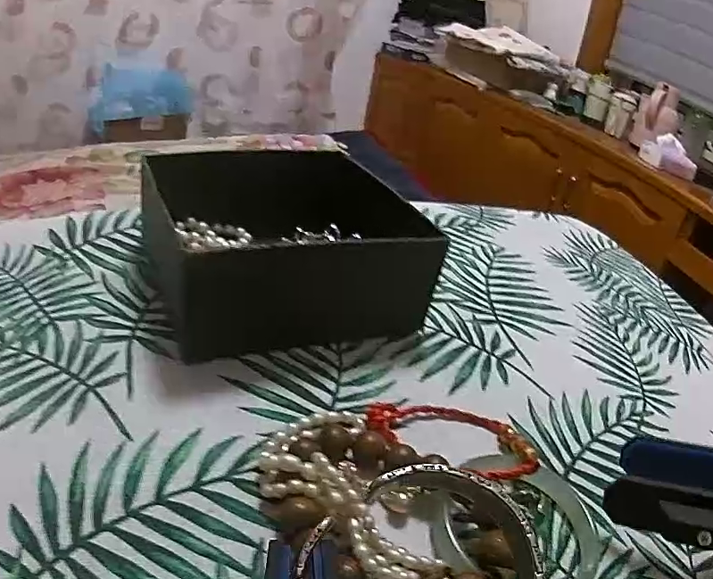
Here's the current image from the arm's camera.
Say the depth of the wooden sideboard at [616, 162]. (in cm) around 137.9 cm
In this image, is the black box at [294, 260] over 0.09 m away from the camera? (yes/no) yes
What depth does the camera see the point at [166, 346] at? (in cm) around 24.1 cm
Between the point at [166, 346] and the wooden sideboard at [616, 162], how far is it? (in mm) around 1447 mm
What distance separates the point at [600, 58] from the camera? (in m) around 1.838 m
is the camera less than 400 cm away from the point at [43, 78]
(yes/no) yes
